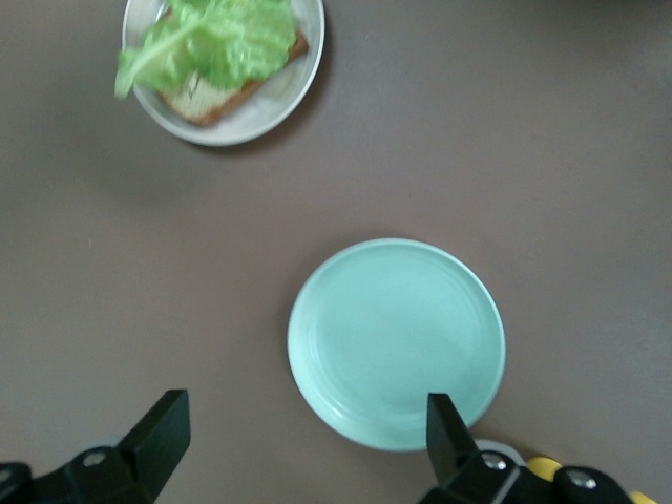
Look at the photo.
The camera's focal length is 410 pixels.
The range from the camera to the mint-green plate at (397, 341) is 0.391 m.
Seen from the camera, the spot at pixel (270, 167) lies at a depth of 0.405 m.
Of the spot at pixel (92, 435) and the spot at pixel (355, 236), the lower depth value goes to the spot at pixel (355, 236).
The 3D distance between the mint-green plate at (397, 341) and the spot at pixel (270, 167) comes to 0.212 m.
